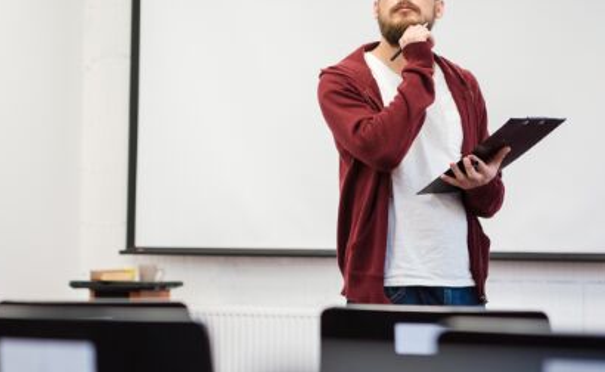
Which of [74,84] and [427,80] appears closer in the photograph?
[427,80]

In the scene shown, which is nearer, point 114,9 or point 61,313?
point 61,313

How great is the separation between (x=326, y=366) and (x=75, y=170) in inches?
154

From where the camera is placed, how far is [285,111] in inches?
180

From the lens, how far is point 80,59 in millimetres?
4900

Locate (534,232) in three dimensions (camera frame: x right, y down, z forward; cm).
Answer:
(93, 19, 430)

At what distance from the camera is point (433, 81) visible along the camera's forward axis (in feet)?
7.55

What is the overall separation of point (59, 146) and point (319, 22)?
1.29m

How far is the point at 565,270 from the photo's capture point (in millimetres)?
4317

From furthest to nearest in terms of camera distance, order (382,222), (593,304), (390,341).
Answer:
(593,304) > (382,222) > (390,341)

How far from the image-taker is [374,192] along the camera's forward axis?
231 centimetres

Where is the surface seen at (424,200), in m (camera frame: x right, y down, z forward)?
(0.26, 0.03, 2.30)

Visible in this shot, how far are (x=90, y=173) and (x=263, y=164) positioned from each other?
0.86 m

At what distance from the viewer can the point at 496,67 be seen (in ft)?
14.3

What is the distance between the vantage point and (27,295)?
441 centimetres

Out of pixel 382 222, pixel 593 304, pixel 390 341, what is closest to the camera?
pixel 390 341

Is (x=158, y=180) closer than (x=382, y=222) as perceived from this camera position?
No

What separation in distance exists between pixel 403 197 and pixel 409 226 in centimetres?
7

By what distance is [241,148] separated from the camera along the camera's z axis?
4616mm

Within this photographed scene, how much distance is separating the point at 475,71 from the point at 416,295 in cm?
227

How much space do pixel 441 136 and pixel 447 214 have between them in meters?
0.19

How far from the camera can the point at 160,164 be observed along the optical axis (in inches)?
185

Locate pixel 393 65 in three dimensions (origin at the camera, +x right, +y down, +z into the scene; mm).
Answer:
(211, -281, 2472)
